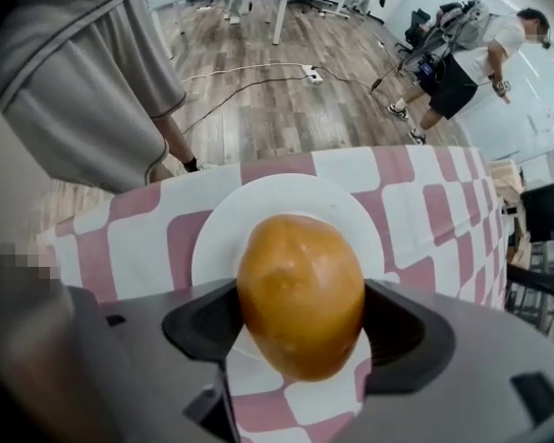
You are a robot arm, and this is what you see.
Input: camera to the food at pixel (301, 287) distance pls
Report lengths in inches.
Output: 2.5 in
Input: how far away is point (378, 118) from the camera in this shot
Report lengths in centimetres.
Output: 100.4 cm
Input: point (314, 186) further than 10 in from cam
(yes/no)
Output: no
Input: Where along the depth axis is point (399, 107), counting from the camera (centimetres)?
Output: 96.8 cm
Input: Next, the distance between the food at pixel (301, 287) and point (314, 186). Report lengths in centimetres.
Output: 8.2 cm
